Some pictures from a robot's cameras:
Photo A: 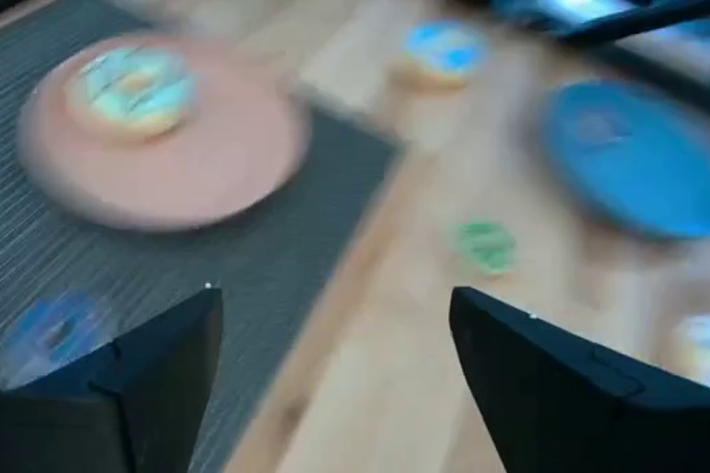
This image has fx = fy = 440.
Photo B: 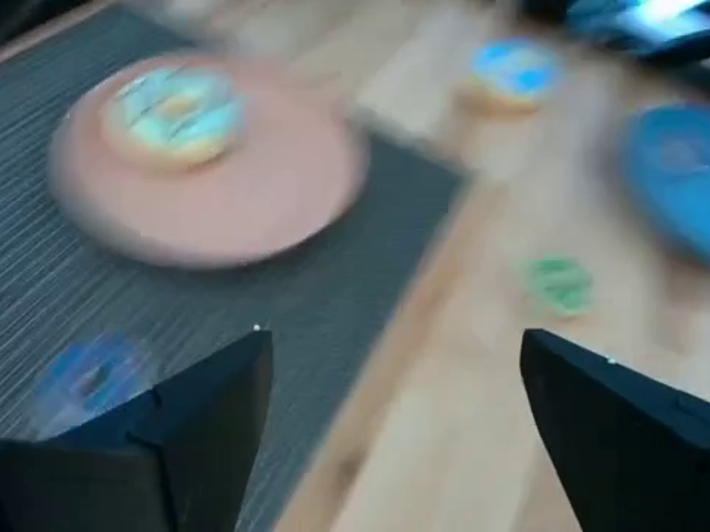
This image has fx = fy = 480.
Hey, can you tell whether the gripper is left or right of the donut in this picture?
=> right
